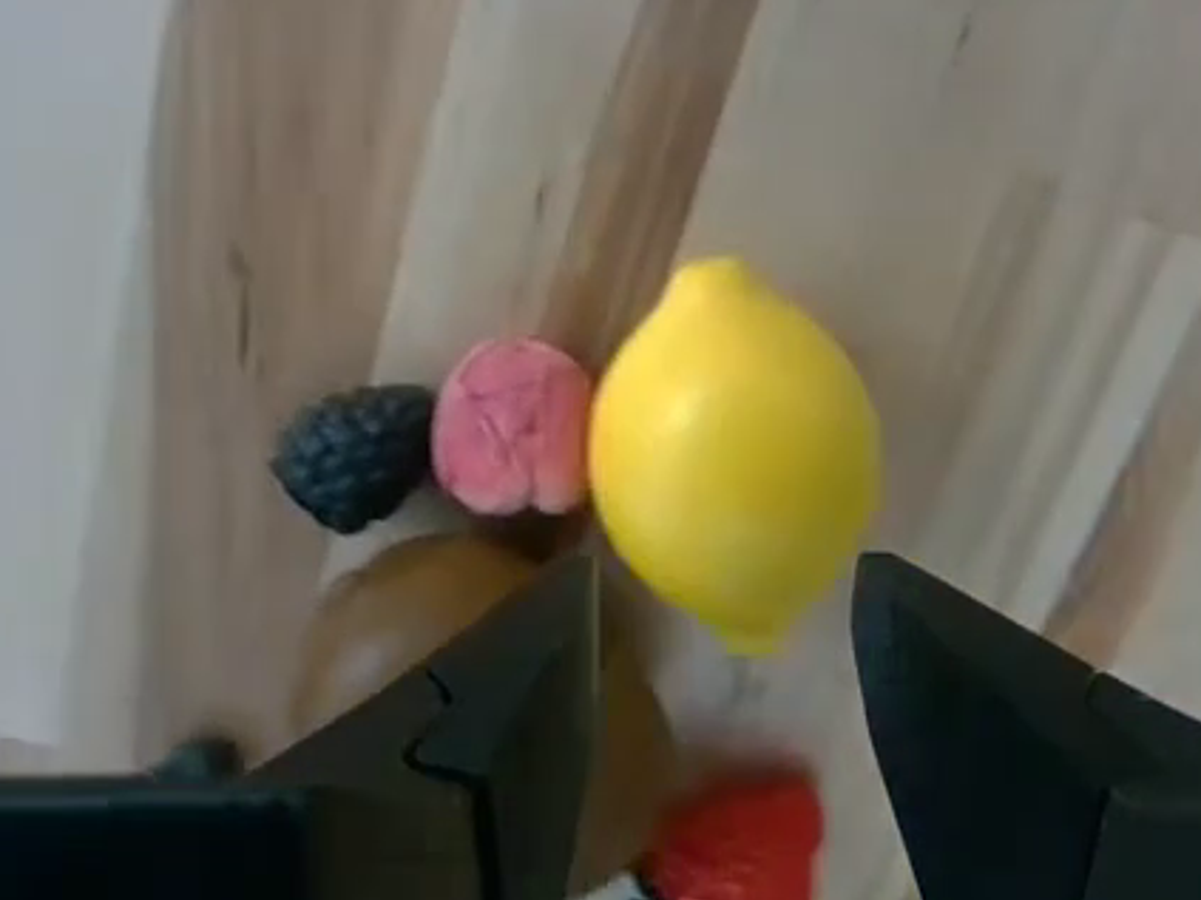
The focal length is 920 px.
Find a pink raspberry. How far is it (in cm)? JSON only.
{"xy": [512, 430], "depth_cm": 14.7}
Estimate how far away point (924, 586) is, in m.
0.096
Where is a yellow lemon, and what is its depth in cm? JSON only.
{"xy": [733, 447], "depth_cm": 12.9}
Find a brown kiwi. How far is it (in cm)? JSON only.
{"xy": [387, 620], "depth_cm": 14.0}
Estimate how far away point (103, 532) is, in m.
0.171
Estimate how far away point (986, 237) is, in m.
0.154
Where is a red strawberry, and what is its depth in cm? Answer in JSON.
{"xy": [722, 844], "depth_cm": 16.6}
